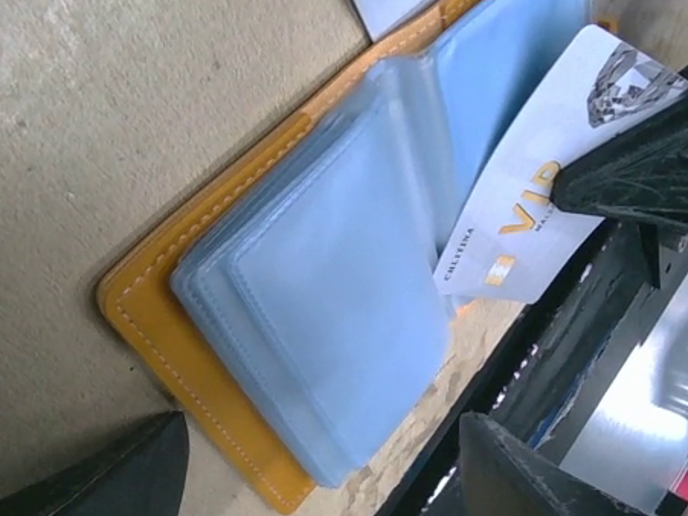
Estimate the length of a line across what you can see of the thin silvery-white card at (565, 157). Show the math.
Physical size ≈ 8.2 cm
Edge pixels: (473, 295), (637, 51)
Apparent size = sqrt((637 - 473)^2 + (295 - 51)^2) = 294 px
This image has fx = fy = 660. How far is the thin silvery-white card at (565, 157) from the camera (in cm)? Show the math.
Distance from the camera = focal length * physical size / apparent size = 660 * 8.2 / 294 = 18.4 cm
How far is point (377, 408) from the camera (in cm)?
18.8
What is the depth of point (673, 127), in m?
0.177
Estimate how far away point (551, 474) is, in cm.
10.2
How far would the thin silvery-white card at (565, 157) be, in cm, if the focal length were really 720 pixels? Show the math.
Distance from the camera = focal length * physical size / apparent size = 720 * 8.2 / 294 = 20.1 cm
